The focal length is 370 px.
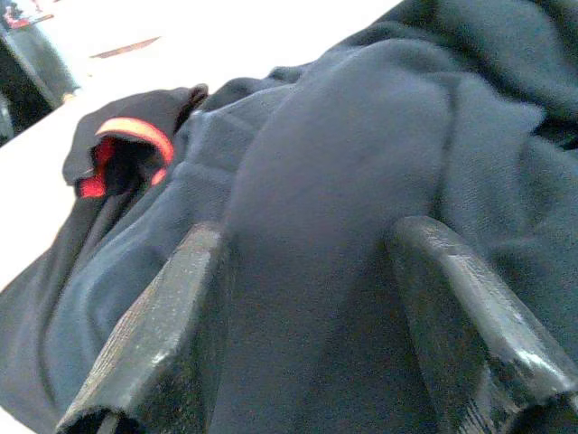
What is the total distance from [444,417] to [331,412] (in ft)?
0.10

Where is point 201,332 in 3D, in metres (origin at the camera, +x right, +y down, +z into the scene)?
(-0.016, 0.020, 0.064)

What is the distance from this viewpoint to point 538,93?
12.9cm

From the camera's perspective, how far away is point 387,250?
0.10m

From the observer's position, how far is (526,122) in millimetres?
120

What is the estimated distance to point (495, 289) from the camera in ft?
0.21

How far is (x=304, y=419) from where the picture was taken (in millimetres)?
90

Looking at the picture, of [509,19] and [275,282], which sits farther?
[509,19]

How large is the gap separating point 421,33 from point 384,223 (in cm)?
10.2

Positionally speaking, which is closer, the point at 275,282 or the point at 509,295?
the point at 509,295

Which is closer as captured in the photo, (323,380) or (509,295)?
(509,295)

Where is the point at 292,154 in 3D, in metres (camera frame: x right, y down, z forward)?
(0.000, -0.020, 0.119)

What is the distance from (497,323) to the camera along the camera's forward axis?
5.8 cm

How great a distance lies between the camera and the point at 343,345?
95 mm

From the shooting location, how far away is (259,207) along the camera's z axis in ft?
0.37

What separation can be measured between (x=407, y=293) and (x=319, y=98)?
75 millimetres

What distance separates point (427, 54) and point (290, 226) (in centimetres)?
8.8

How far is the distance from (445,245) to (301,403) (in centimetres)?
5.3

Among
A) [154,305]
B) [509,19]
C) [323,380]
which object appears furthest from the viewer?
[509,19]

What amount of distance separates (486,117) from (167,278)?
0.361 feet

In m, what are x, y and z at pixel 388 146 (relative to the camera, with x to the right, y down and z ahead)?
(0.030, -0.022, 0.115)

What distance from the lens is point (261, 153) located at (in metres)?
0.12

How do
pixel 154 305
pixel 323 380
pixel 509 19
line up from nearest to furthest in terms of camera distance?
1. pixel 154 305
2. pixel 323 380
3. pixel 509 19
